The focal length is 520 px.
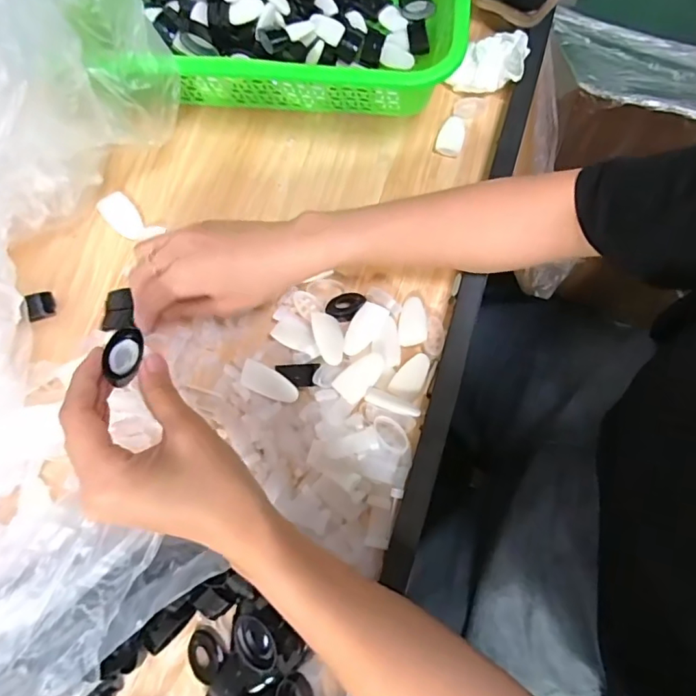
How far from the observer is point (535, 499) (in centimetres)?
44.2

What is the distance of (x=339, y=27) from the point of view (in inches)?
18.41

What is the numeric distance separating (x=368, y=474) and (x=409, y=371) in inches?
3.29

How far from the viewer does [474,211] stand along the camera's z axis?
0.37 metres

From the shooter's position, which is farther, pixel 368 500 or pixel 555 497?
pixel 555 497

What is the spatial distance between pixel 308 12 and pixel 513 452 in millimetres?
473

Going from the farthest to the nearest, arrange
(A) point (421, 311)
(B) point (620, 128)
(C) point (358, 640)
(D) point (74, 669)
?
1. (B) point (620, 128)
2. (A) point (421, 311)
3. (D) point (74, 669)
4. (C) point (358, 640)

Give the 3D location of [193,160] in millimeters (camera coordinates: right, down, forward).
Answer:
(-137, -173, 487)

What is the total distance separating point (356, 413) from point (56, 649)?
0.23 meters

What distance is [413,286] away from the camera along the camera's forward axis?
1.425 feet

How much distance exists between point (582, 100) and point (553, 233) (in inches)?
12.64

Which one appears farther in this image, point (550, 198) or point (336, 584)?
point (550, 198)

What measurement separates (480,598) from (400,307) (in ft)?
0.86

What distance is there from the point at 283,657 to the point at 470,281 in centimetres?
29.6

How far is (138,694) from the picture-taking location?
37.6cm

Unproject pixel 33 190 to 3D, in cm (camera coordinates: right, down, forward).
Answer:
(-24.0, -12.4, 43.0)

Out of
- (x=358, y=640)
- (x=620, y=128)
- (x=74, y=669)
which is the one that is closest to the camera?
(x=358, y=640)

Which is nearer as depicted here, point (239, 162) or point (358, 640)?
point (358, 640)

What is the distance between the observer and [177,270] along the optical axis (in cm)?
37.0

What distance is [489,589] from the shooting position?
0.45 m

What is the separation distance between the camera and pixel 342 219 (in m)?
0.38

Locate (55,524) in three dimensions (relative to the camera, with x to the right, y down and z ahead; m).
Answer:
(-0.176, 0.108, 0.351)

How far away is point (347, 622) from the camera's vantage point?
0.980 feet
